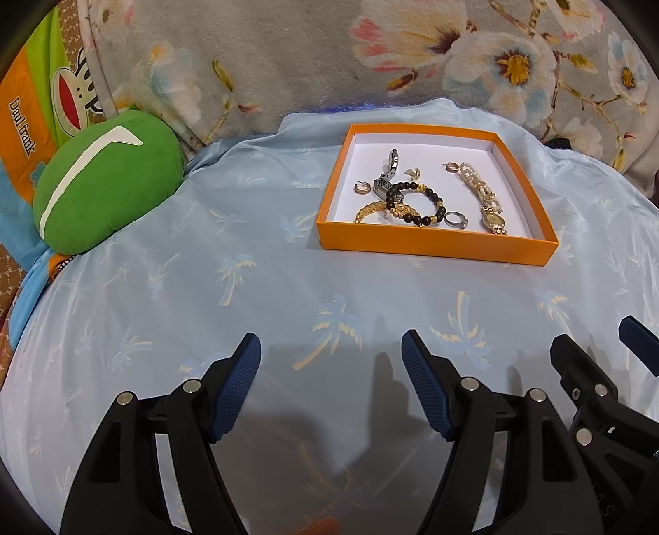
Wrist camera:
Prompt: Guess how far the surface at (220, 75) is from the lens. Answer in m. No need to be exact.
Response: About 0.31m from the camera.

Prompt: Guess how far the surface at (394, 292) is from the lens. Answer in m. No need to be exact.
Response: About 0.17m from the camera.

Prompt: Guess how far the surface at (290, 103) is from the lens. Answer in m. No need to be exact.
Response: About 0.36m from the camera.

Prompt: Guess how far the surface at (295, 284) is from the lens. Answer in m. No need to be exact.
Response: About 0.19m from the camera.

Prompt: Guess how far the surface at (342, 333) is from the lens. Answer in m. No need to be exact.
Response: About 0.15m from the camera.

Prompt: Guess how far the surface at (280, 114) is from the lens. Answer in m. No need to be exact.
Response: About 0.37m from the camera.

